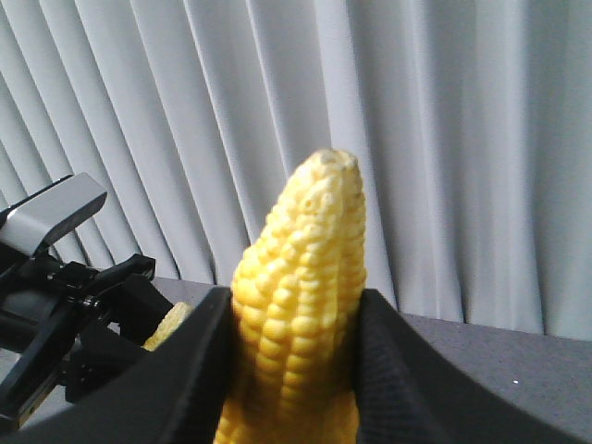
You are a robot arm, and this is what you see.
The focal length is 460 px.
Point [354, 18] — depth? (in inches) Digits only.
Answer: 25.7
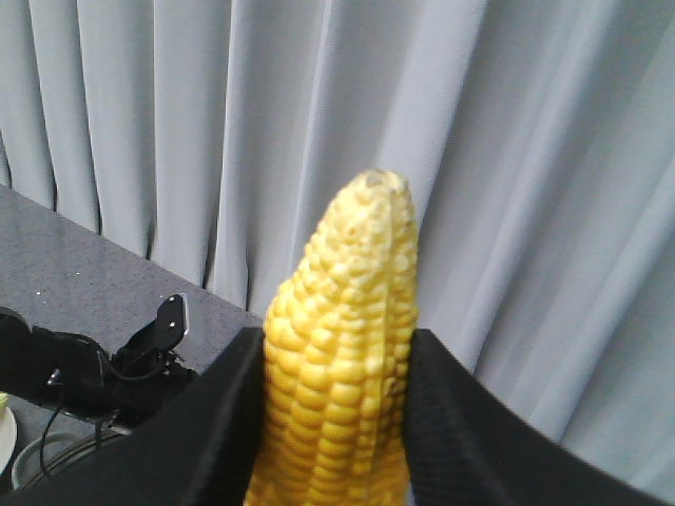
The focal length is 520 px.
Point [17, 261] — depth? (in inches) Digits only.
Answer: 35.8
